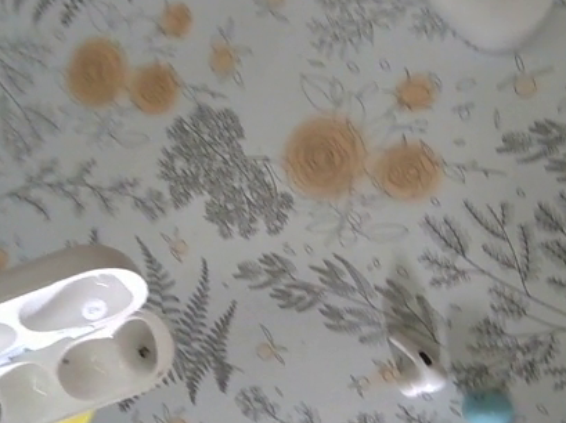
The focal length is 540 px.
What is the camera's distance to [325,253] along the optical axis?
273mm

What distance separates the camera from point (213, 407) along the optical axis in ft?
0.930

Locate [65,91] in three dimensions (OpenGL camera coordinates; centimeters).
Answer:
(-13.1, 7.2, -32.4)

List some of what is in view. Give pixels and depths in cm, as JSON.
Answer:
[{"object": "open case", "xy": [28, 355], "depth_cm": 12.7}]

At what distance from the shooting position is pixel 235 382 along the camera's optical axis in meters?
0.281

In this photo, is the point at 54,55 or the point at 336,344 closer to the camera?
the point at 336,344

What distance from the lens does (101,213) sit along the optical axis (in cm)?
31.1

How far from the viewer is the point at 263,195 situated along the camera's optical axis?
285 mm

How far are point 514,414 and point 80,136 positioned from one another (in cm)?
27.5

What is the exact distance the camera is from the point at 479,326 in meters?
0.251

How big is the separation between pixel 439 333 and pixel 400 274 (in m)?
0.033

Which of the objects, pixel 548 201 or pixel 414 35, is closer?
pixel 548 201

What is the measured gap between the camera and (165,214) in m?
0.300

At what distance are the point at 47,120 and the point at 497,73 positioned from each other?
252 millimetres

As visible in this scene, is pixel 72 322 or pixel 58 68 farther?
pixel 58 68

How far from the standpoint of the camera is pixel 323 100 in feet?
0.919

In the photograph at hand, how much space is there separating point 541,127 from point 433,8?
0.076 meters

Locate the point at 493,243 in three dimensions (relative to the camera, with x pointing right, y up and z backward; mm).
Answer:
(97, -15, -252)
